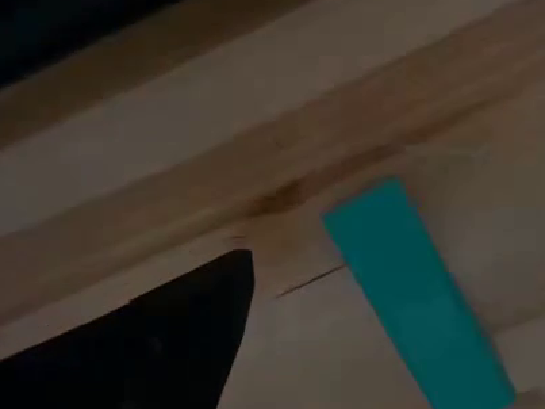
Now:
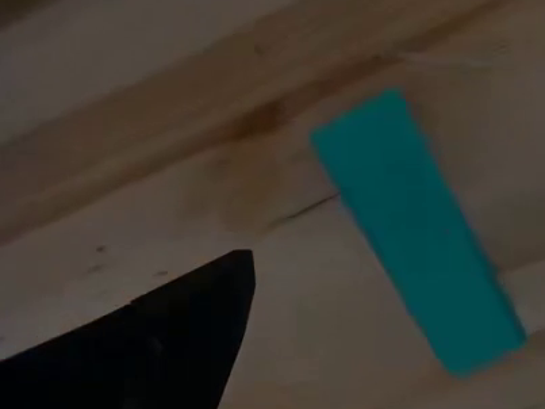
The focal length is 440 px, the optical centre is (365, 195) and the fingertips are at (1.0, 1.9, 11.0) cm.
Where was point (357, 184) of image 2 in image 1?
[362, 256]
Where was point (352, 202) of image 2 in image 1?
[357, 272]
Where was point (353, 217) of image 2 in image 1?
[359, 285]
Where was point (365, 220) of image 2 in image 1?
[370, 289]
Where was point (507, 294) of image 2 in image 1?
[499, 354]
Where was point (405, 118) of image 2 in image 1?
[404, 203]
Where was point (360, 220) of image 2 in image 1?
[365, 289]
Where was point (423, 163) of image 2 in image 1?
[421, 240]
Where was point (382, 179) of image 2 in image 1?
[384, 254]
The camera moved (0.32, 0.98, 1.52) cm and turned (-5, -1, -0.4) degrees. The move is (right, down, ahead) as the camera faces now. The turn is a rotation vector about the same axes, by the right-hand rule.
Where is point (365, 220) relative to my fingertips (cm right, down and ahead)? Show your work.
Same point in image 1: (370, 289)
Lens distortion: small
Corrected for the turn = (370, 289) rotated by (5, 1, 0.4) degrees = (377, 250)
Shift in y = 250 - 220 = 30 px
Pixels from centre = 250 - 195 = 55 px
Depth = (focal length * move down - pixels from centre * move ahead) / shift = (440 * 0.98 - 55 * 1.52) / 30 = (431.2 - 83.6) / 30 = 347.6 / 30 = 11.6 cm
Right of the camera = (x - centre x) * depth / focal length = (365 - 365) * 11.6 / 440 = 0.0 cm
Down from the camera = (y - centre y) * depth / focal length = (220 - 195) * 11.6 / 440 = 0.7 cm
Offset = (right, down, depth) - fingertips = (0.0, 0.7, 11.6) - (1.0, 1.9, 11.0) = (-1.0, -1.2, 0.6) cm
Between the fingers? maybe
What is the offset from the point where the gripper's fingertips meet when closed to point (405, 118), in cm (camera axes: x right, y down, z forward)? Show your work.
Same point in image 1: (404, 203)
Lens distortion: small
Corrected for the turn = (404, 203) rotated by (5, 1, 0.4) degrees = (412, 165)
Shift in y = 165 - 118 = 47 px
Pixels from centre = 165 - 195 = -30 px
Depth = (focal length * move down - pixels from centre * move ahead) / shift = (440 * 0.98 - (-30) * 1.52) / 47 = (431.2 - (-45.6)) / 47 = 476.8 / 47 = 10.1 cm
Right of the camera = (x - centre x) * depth / focal length = (405 - 365) * 10.1 / 440 = 0.9 cm
Down from the camera = (y - centre y) * depth / focal length = (118 - 195) * 10.1 / 440 = -1.8 cm
Offset = (right, down, depth) - fingertips = (0.9, -1.8, 10.1) - (1.0, 1.9, 11.0) = (-0.1, -3.7, -0.9) cm
Between the fingers? no
